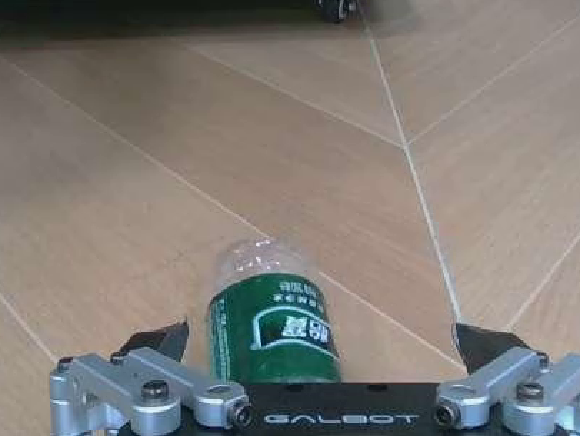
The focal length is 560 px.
Query: Can you estimate how far the green-labelled bottle at 266,319 is from the floor at 530,145 in cm?
Result: ~29.4 cm
Query: Range to the floor at 530,145 in cm?
Result: About 43.0 cm from the camera.
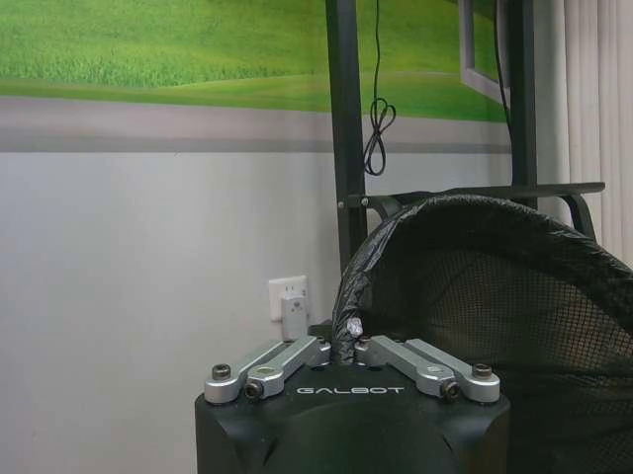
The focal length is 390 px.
Query: Can you estimate how far the spot at pixel 29,122 is from the spot at pixel 8,408 in cm?
Result: ~45.0 cm
Query: Range to the spot at pixel 8,408 in cm?
Result: About 60.7 cm from the camera.
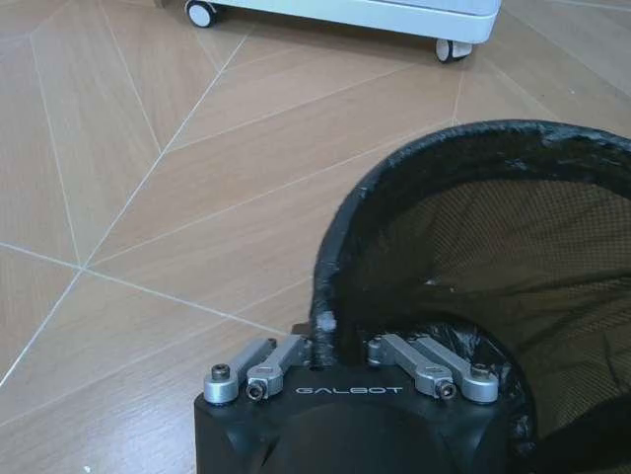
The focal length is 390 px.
Query: Can you estimate how far the spot at pixel 70,77 is from the spot at pixel 146,166 in cm?
Result: ~26.7 cm
Query: Range to the spot at pixel 105,184 in cm?
Result: About 54.0 cm from the camera.
